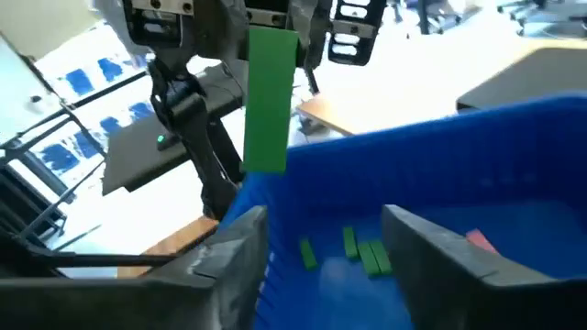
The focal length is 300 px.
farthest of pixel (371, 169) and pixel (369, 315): Pixel (371, 169).
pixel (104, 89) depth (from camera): 264 centimeters.
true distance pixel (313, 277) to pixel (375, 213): 19 centimeters.
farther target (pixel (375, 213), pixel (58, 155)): Pixel (58, 155).
